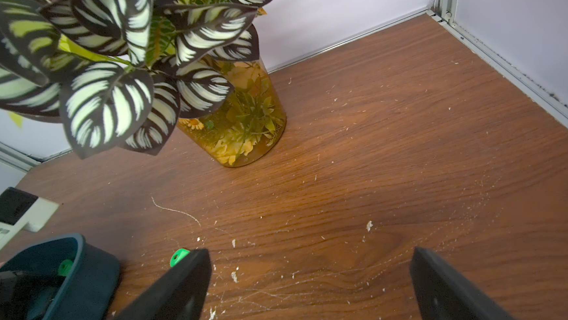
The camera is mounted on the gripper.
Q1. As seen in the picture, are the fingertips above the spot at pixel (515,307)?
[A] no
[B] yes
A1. B

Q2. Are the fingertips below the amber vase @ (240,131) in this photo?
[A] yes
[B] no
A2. A

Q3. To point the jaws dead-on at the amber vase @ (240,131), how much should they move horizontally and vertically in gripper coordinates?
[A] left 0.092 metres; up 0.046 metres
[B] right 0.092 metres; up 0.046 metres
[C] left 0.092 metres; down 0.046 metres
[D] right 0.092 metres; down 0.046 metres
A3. C

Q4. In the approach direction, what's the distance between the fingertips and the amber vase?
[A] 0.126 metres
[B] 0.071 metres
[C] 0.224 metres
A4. C

